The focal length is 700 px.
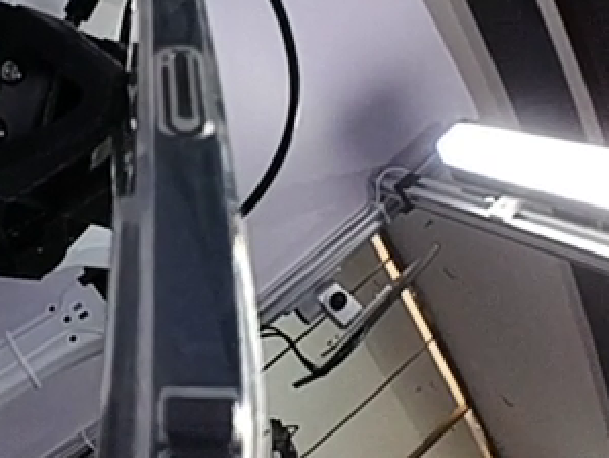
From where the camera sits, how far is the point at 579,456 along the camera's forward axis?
14.665 ft

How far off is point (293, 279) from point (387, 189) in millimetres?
173

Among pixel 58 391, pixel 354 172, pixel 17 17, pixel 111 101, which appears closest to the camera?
pixel 111 101

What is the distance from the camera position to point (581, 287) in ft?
11.335

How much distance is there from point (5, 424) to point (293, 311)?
405mm

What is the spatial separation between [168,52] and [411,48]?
0.900m

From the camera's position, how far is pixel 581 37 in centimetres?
234.1

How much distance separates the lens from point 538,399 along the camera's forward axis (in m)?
4.455

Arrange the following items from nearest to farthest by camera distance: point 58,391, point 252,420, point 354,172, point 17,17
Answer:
point 252,420 < point 17,17 < point 58,391 < point 354,172

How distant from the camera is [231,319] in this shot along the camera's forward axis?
6.2 centimetres

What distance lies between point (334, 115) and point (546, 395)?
13.113 feet

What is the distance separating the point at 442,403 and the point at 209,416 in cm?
571.3

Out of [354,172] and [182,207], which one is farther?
[354,172]

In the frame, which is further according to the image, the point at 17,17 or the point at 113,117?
the point at 17,17

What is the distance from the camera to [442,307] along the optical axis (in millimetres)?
4743

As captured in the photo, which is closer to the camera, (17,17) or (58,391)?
(17,17)

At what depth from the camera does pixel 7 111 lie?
0.218 m

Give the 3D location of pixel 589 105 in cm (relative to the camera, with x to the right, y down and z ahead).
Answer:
(106.9, -41.9, 243.0)

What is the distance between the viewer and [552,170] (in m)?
0.692

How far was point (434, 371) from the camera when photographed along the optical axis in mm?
5337

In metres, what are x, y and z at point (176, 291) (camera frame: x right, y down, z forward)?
(-0.012, 0.006, 0.063)

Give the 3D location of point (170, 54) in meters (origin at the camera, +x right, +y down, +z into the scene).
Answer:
(-0.018, -0.023, 0.090)

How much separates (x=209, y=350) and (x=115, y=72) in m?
0.151
